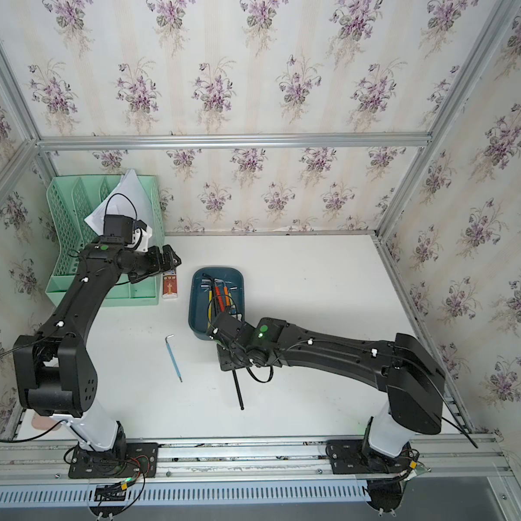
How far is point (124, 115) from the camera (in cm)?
93.2
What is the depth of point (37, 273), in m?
0.989
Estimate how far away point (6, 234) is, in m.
0.879
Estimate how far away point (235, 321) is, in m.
0.635
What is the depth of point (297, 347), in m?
0.533
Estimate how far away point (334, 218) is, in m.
1.247
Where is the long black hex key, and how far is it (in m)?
(214, 305), 1.014 m
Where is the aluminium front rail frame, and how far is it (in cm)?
(304, 461), 75.6 cm
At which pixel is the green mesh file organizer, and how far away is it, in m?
(71, 198), 0.975 m
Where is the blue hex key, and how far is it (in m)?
(170, 353), 0.924 m
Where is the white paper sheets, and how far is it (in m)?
(130, 197), 0.761 m
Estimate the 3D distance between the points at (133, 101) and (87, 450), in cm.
87.6
